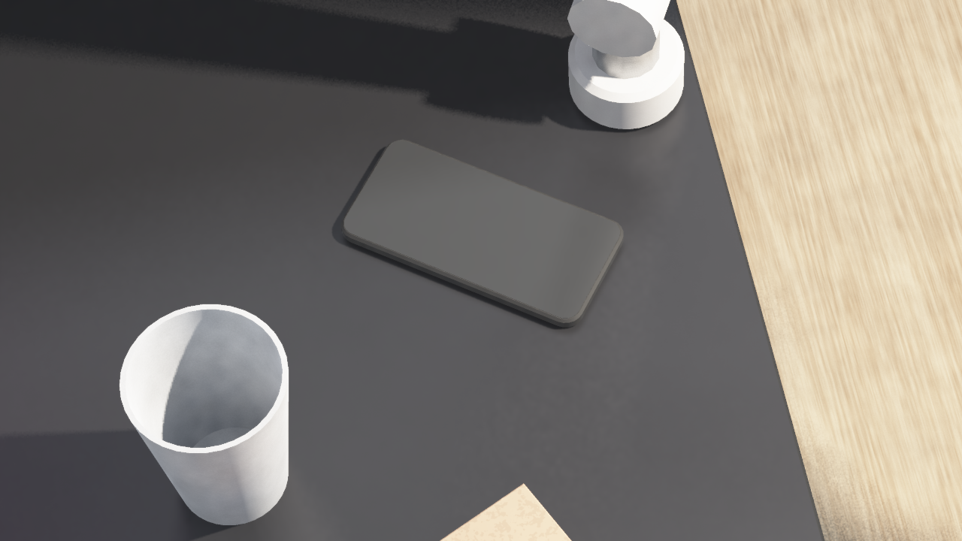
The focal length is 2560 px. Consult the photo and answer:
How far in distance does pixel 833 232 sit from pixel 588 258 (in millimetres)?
898

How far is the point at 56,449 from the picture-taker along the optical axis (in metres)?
1.422

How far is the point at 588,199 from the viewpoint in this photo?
4.883ft

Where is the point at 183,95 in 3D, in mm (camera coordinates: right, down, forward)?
(-179, -105, 1541)

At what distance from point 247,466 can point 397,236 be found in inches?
8.08

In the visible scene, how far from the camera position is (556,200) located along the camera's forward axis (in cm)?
147.9

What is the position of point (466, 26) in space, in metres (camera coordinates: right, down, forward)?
(-0.009, -0.148, 1.556)

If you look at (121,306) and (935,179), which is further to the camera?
(935,179)

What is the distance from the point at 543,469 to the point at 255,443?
0.179m

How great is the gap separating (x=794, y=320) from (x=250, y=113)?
0.861 m

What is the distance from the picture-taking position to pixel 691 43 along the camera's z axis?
7.983ft

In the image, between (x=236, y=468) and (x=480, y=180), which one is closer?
(x=236, y=468)

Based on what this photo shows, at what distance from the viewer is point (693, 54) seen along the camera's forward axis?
242.6cm

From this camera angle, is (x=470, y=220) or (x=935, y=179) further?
(x=935, y=179)

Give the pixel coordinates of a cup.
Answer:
(213, 402)

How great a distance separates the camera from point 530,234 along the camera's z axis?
1468mm

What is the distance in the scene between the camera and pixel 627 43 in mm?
1442

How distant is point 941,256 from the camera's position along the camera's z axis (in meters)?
2.299
